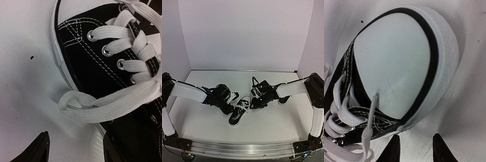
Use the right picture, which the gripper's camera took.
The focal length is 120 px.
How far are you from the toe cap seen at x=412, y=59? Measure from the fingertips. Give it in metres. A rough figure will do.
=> 0.07
